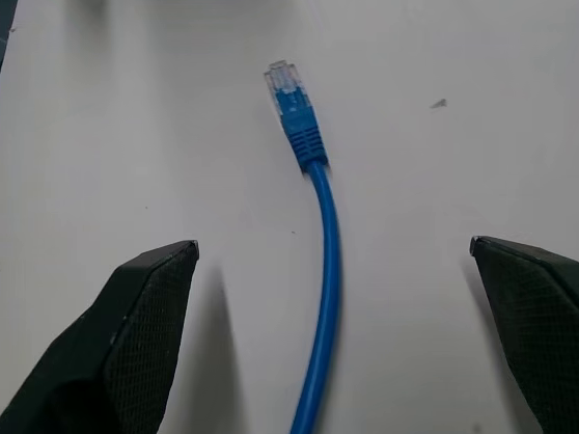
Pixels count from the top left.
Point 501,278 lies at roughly 88 millimetres from the camera.
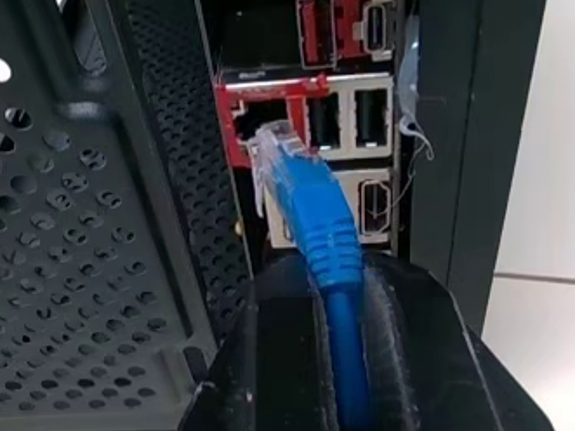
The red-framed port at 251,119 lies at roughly 132 millimetres from the camera.
